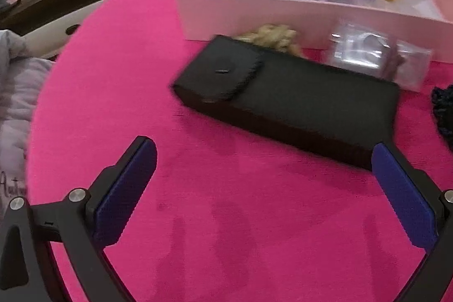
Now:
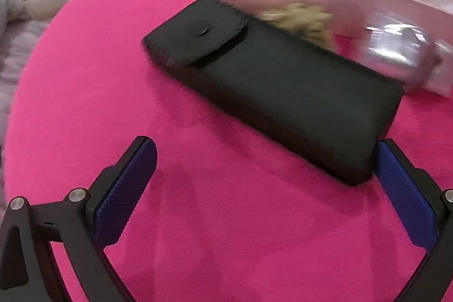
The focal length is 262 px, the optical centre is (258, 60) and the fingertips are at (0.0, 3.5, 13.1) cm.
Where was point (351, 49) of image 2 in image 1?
[321, 59]
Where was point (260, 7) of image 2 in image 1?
[237, 32]
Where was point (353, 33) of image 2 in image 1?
[321, 45]
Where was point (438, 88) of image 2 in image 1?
[406, 85]
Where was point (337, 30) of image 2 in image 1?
[305, 44]
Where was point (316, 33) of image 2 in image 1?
[285, 49]
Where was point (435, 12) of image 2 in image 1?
[396, 16]
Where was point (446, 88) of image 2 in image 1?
[414, 84]
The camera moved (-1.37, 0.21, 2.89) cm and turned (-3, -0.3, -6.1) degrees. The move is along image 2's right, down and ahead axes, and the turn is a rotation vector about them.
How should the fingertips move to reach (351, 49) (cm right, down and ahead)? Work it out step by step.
Same point in image 1: (321, 59)
Lens distortion: too large to triangulate
Depth by eye: about 18.6 cm
Right of the camera: about 6.9 cm
Down from the camera: about -0.9 cm
From the fingertips = (right, down, depth) - fingertips = (6.9, -0.9, 18.6) - (0.0, 3.5, 13.1) = (6.9, -4.4, 5.5) cm
Is that point where the fingertips would close? no
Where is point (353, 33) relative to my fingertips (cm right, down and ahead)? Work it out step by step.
Same point in image 1: (321, 45)
Lens distortion: too large to triangulate
Depth by eye: about 18.9 cm
Right of the camera: about 7.2 cm
Down from the camera: about -2.1 cm
From the fingertips = (right, down, depth) - fingertips = (7.2, -2.1, 18.9) - (0.0, 3.5, 13.1) = (7.2, -5.6, 5.8) cm
Is that point where the fingertips would close? no
